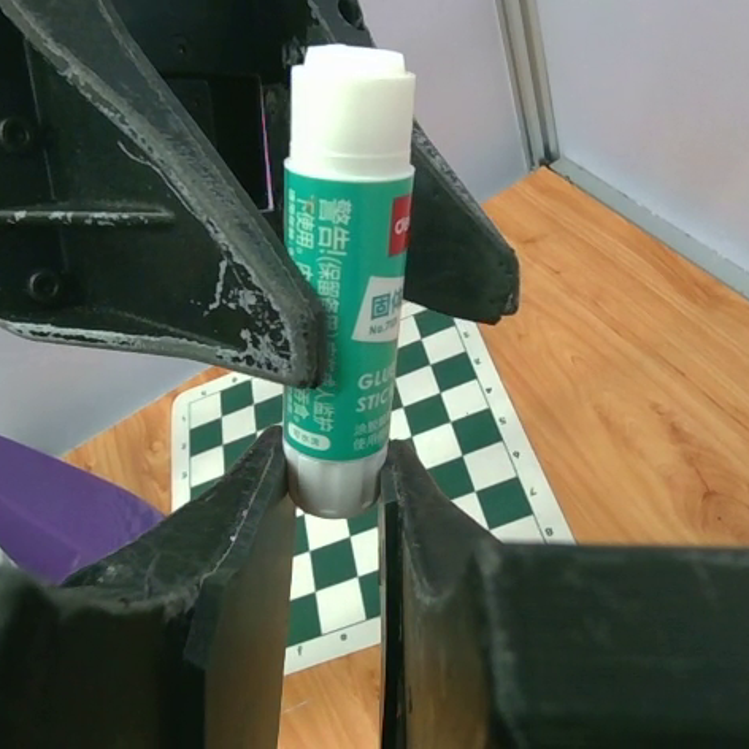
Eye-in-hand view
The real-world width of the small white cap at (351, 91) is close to 1.7 cm.
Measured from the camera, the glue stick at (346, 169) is 9.7 cm away.
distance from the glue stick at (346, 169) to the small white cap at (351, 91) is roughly 1.0 cm
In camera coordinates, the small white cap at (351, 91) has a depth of 9.1 cm.
